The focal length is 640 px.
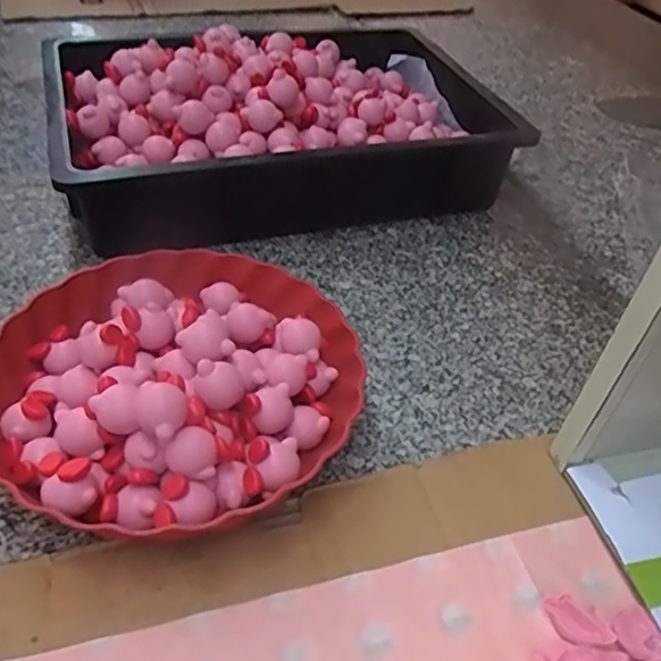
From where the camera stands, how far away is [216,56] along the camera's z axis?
593mm

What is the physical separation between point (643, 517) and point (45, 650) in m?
0.345

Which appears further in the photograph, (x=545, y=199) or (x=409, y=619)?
(x=545, y=199)

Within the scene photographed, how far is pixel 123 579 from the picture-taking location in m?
0.354

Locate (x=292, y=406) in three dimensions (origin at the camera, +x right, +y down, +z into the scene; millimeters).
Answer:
(-25, 49, 416)

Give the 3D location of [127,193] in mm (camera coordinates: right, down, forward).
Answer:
(-162, -110, 516)

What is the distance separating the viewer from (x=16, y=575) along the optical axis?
35.3cm

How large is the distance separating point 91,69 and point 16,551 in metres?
0.476

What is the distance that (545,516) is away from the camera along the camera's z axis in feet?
1.342

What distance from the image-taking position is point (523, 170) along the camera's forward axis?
741 millimetres

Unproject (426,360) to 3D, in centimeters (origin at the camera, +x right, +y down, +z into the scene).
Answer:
(7.6, 2.4, 51.1)

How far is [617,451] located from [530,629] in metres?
0.137

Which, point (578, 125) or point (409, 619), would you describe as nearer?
point (409, 619)

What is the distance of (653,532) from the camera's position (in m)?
0.387

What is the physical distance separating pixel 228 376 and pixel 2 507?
156 mm

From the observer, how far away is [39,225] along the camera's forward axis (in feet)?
1.931

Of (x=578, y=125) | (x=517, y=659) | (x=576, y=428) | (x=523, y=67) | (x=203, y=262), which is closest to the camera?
(x=517, y=659)

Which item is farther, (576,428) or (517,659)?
(576,428)

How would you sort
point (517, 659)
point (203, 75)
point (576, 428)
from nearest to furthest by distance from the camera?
point (517, 659)
point (576, 428)
point (203, 75)

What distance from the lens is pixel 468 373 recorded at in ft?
1.658

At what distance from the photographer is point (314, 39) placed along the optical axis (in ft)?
2.321

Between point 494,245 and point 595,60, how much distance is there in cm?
55.3

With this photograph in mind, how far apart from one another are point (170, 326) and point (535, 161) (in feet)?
1.691
